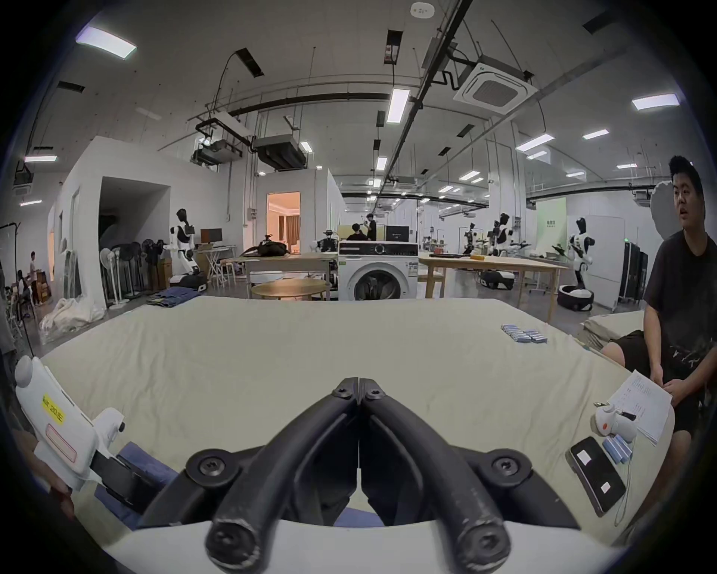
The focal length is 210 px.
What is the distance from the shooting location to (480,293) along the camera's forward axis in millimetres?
3892

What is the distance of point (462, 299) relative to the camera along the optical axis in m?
1.06

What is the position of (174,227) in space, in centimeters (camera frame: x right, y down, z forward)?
(-313.3, -101.1, 263.1)

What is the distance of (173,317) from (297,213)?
638.7 centimetres

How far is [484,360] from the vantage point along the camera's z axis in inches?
18.56

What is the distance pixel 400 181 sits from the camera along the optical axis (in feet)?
25.15

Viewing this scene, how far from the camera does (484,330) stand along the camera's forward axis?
659mm

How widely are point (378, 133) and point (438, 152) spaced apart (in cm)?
280.5

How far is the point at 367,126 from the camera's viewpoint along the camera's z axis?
251.01 inches

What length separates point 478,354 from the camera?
0.50 m

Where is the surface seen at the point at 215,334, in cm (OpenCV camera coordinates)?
(-46.5, 15.5, 58.0)

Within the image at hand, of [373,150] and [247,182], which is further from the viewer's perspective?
[373,150]

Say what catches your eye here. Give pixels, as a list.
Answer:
- seated person (679, 304)
- paper sheet (641, 404)

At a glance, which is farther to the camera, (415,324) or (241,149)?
(241,149)

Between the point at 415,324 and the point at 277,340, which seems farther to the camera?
the point at 415,324

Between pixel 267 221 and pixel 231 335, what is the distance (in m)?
6.55

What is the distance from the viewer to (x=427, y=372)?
0.44 metres

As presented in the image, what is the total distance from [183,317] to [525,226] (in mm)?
7704
